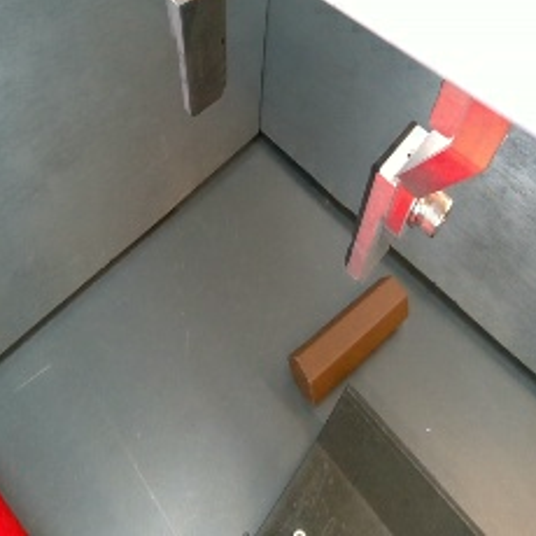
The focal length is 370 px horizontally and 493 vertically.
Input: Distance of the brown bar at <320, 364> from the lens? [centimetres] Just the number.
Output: 26
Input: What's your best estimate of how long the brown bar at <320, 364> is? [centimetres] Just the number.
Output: 10
